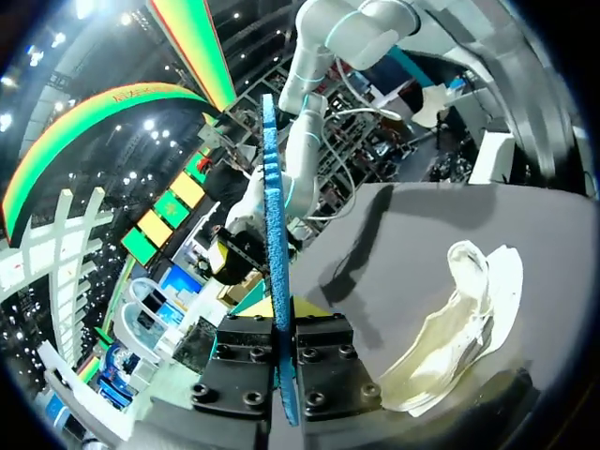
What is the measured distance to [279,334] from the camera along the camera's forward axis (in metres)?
0.083

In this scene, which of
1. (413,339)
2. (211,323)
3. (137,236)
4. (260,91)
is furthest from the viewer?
(137,236)

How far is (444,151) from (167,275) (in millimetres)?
7696

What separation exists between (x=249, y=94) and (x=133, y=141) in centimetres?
397.8

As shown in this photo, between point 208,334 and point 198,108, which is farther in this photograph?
point 198,108

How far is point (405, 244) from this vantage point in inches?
18.07

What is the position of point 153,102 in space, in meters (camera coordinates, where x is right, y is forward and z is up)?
(-3.389, 3.213, 2.950)

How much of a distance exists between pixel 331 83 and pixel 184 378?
5944 millimetres

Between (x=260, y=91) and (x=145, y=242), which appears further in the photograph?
(x=145, y=242)

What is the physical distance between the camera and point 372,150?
248.8 centimetres

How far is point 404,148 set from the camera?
2475 mm

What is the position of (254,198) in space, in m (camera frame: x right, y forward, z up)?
(-0.089, 0.449, 0.060)

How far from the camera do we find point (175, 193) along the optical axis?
18.919 ft

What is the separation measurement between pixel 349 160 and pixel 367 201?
192.4 centimetres

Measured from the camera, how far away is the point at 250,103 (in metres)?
2.032

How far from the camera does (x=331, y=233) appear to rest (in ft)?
2.931

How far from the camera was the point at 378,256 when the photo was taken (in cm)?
52.1

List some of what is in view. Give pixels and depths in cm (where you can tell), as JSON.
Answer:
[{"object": "insole", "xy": [274, 207], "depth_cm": 8.5}, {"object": "white shoe", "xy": [459, 320]}]
